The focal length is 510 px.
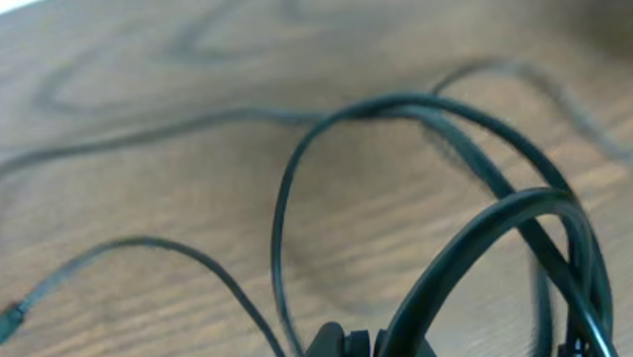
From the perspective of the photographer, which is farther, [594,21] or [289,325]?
[594,21]

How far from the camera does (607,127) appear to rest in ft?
1.173

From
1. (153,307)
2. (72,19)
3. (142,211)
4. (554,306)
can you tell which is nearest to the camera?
(554,306)

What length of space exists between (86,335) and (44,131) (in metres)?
0.159

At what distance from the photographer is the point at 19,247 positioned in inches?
14.92

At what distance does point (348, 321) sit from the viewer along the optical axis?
33.6 cm

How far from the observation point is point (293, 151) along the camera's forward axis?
378 millimetres

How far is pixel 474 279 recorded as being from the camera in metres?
0.335

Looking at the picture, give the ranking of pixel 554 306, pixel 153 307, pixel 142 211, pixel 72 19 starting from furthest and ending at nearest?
pixel 72 19, pixel 142 211, pixel 153 307, pixel 554 306

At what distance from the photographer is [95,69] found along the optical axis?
420 mm

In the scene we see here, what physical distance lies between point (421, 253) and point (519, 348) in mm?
88

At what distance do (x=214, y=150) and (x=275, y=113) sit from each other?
2.09 inches

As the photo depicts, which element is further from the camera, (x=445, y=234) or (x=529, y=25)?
(x=529, y=25)

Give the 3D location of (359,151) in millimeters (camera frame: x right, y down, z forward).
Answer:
(33, -20, 373)

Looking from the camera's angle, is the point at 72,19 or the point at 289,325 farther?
the point at 72,19

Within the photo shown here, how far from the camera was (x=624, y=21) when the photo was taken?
384mm

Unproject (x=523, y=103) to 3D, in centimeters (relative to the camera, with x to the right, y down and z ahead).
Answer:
(15.8, -5.7, 37.1)

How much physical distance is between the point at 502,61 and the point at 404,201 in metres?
0.140

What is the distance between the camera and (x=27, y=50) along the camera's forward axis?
0.433 metres

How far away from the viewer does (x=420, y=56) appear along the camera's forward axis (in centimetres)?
39.3

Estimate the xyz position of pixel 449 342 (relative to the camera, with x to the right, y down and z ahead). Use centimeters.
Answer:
(8.8, 10.7, 32.4)

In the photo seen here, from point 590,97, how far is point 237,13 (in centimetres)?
28.8

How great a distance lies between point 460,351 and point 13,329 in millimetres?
297
